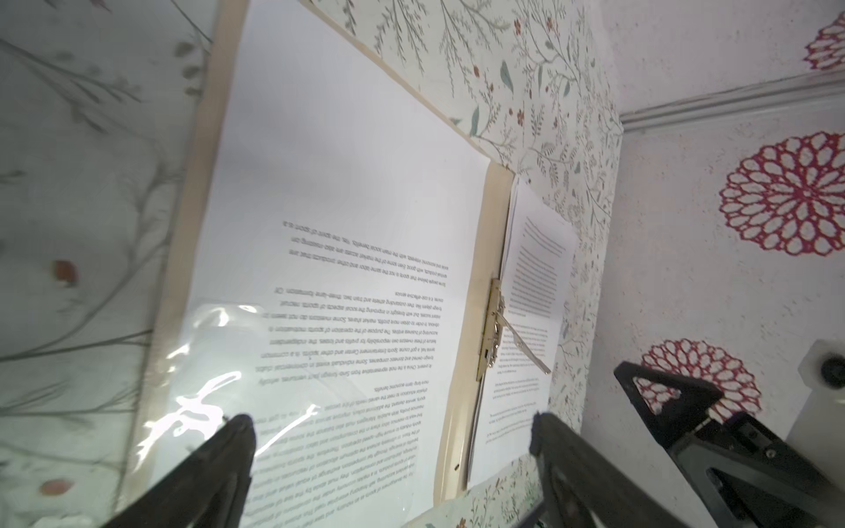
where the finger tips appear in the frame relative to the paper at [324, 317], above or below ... Below
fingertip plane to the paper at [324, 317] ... 3.1 inches
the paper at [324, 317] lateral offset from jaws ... Left 1.6 inches
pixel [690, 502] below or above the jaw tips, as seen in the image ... Below
